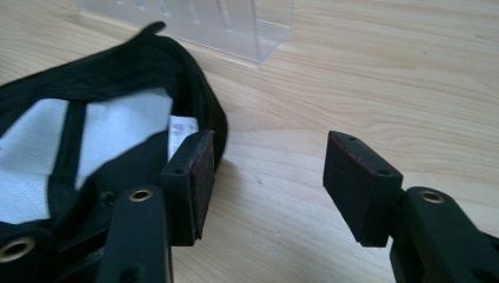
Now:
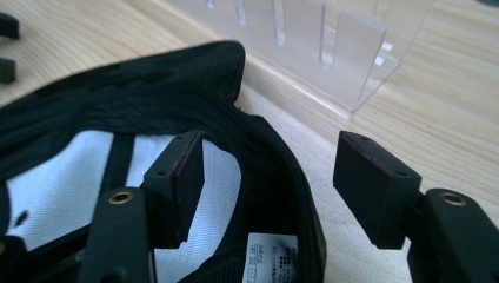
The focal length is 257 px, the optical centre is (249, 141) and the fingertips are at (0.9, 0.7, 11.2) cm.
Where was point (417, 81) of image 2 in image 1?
[304, 38]
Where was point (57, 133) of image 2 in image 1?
[17, 110]
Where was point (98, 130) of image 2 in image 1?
[54, 98]
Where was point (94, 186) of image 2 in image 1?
[55, 137]
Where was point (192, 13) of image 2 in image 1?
[130, 21]
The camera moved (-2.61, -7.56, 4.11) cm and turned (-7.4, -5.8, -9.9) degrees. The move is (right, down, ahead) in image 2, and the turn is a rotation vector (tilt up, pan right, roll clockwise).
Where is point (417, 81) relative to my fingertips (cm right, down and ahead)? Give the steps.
Match in image 1: (304, 38)
Lens distortion: small
Without the rotation = (304, 38) rotated by (7.4, 5.8, 9.9) degrees = (358, 8)
Shift in y = 8 − 81 = -73 px
Pixels from centre = 8 − 141 = -133 px
Depth = (focal length × move down − pixels from centre × move ahead) ÷ shift = (257 × (-7.56) − (-133) × 4.11) ÷ (-73) = (-1942.92 − (-546.63)) ÷ (-73) = -1396.29 ÷ (-73) = 19.1 cm
Right of the camera ≈ 12.7 cm
Down from the camera ≈ -4.4 cm
Offset = (right, down, depth) − fingertips = (12.7, -4.4, 19.1) − (0.9, 0.7, 11.2) = (11.8, -5.1, 7.9) cm
Between the fingers? no
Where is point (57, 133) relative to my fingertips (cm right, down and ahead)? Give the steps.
Match in image 1: (17, 110)
Lens distortion: small
Without the rotation = (17, 110) rotated by (7.4, 5.8, 9.9) degrees = (65, 44)
Shift in y = 44 − 133 = -89 px
Pixels from centre = 44 − 141 = -97 px
Depth = (focal length × move down − pixels from centre × move ahead) ÷ shift = (257 × (-7.56) − (-97) × 4.11) ÷ (-89) = (-1942.92 − (-398.67)) ÷ (-89) = -1544.25 ÷ (-89) = 17.4 cm
Right of the camera ≈ -13.2 cm
Down from the camera ≈ -0.5 cm
Offset = (right, down, depth) − fingertips = (-13.2, -0.5, 17.4) − (0.9, 0.7, 11.2) = (-14.1, -1.2, 6.2) cm
Between the fingers? no
